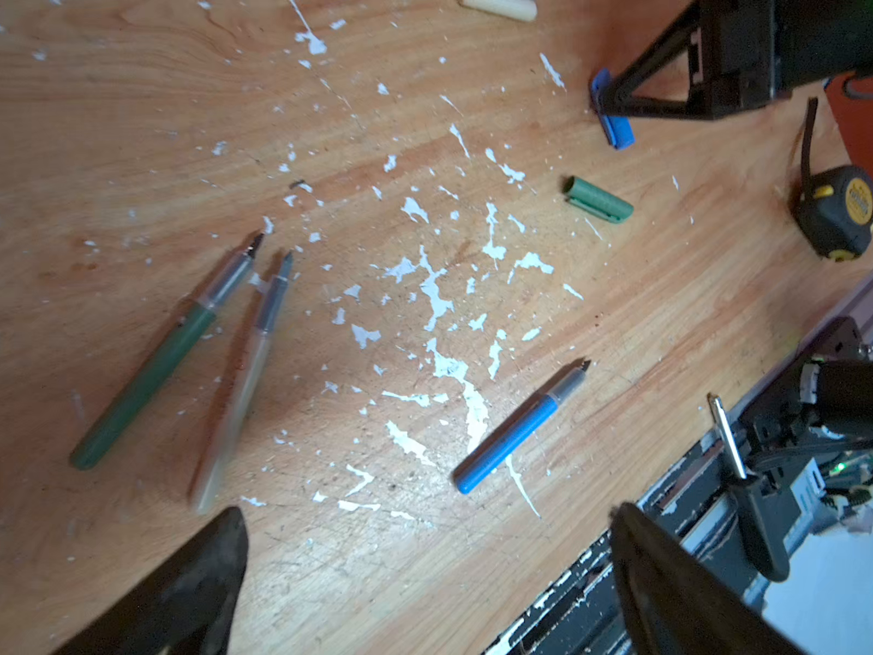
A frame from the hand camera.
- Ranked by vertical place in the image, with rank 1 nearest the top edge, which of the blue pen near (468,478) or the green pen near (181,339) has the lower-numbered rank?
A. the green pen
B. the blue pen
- A
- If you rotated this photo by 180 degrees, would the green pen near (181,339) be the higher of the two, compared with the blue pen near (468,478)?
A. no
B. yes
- A
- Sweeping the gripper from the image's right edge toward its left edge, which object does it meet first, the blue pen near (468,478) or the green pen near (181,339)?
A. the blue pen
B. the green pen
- A
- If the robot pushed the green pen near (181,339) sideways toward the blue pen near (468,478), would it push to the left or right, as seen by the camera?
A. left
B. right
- B
